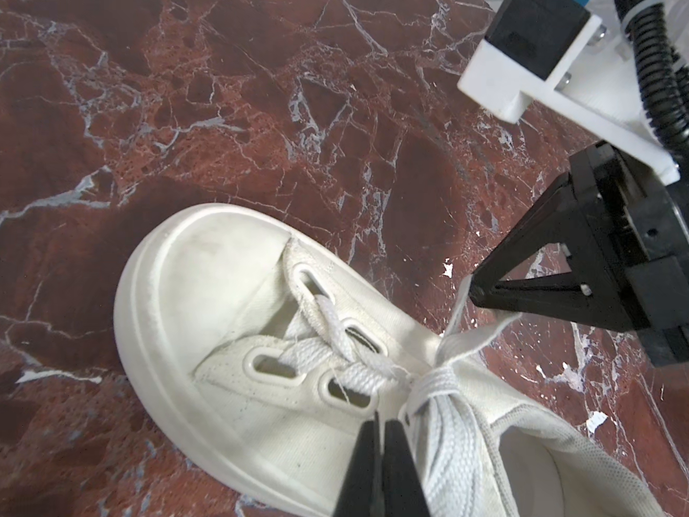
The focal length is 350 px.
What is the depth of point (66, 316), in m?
0.155
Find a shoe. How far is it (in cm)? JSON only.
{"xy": [267, 351], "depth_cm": 14.0}
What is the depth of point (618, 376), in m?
0.307
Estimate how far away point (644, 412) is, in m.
0.303
